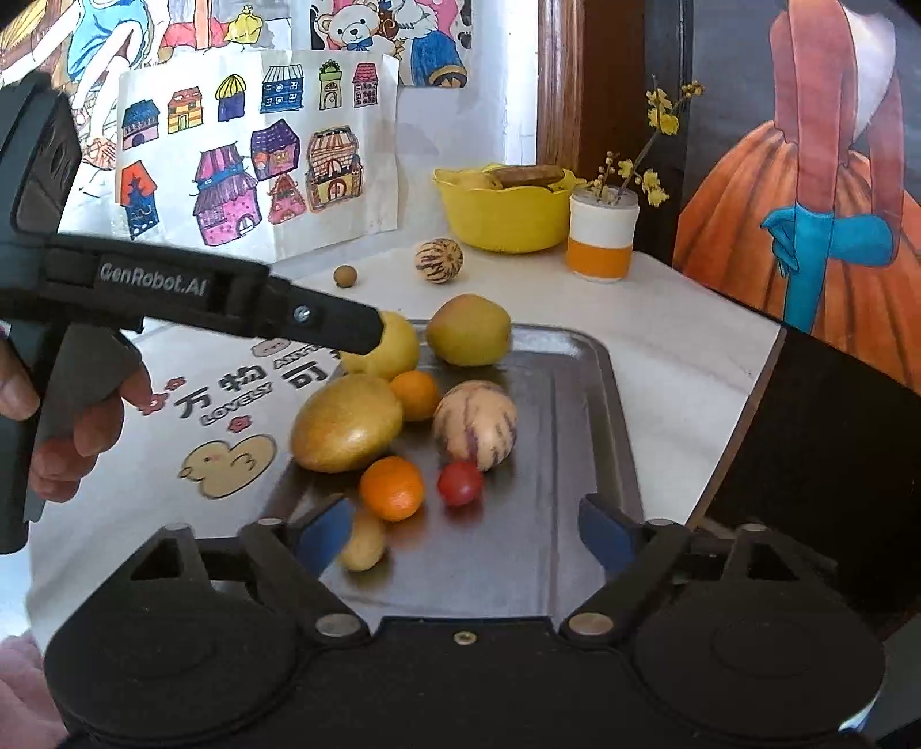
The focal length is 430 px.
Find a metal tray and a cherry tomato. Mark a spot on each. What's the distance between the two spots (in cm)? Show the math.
Metal tray: at (582, 404), depth ≈ 29.6 cm
Cherry tomato: at (459, 483), depth ≈ 21.9 cm
Difference in the image plane ≈ 9.4 cm
Depth difference = 29.6 − 21.9 = 7.7 cm
Total distance = √(difference in the image plane² + depth difference²) = √(9.4² + 7.7²) = 12.2 cm
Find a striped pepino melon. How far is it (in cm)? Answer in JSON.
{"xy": [476, 424], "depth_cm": 22.7}
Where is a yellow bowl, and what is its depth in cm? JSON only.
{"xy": [501, 219], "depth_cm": 49.1}
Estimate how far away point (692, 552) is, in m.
0.077
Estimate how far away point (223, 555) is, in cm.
7.5
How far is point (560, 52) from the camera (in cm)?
46.6
